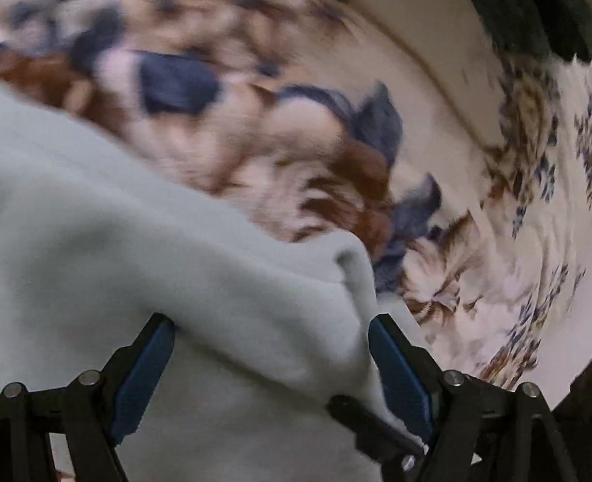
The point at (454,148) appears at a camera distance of 0.183 metres.
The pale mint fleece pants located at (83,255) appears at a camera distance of 0.090 metres.
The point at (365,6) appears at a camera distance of 0.130 metres.
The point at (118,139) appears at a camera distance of 0.117 metres.
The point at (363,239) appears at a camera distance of 0.182 metres.
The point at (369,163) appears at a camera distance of 0.165 metres.
